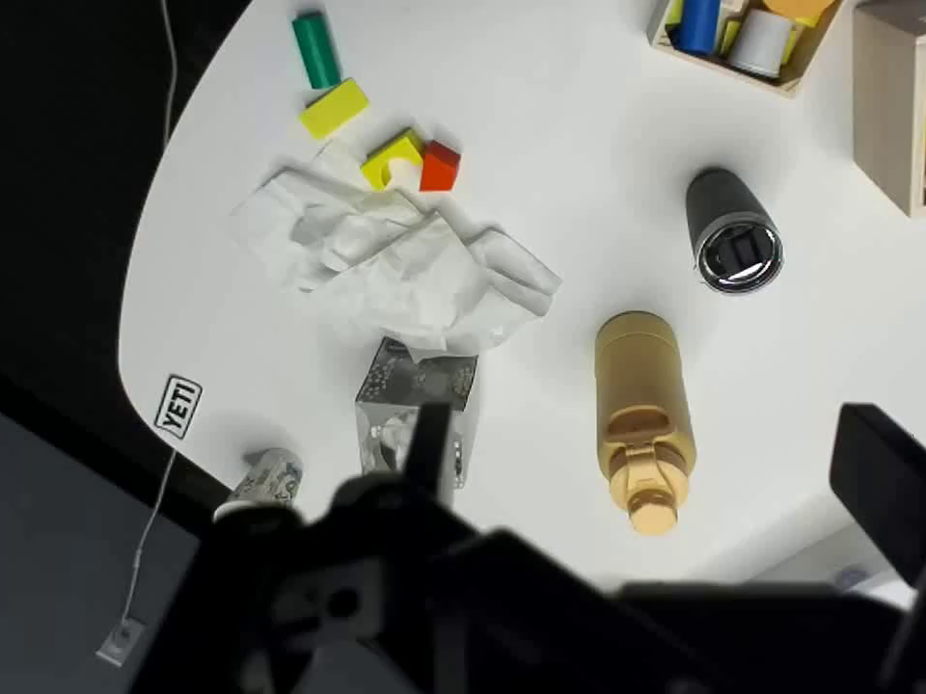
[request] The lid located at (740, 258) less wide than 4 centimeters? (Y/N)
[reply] N.
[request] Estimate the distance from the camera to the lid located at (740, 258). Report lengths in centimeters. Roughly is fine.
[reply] 60 centimeters.
